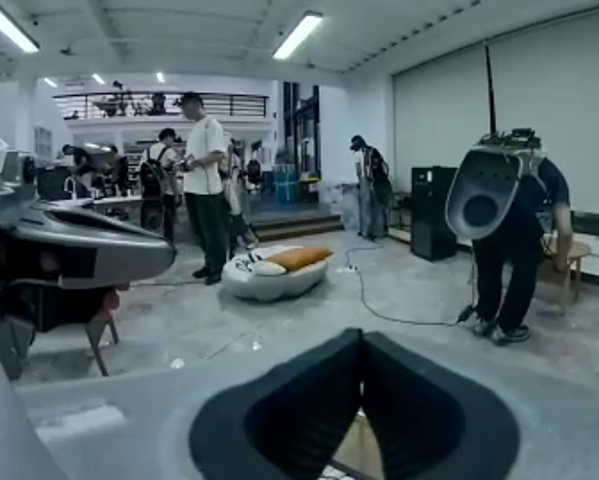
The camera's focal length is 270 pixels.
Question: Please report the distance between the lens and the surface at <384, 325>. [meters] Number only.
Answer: 1.82

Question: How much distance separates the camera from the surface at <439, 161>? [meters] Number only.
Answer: 3.35

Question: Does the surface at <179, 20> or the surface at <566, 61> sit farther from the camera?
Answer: surface at <179, 20>

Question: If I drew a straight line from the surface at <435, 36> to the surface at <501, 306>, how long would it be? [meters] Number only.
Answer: 3.37

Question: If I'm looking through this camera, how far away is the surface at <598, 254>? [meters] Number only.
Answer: 1.56

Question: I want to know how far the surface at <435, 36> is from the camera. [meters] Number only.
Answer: 2.61

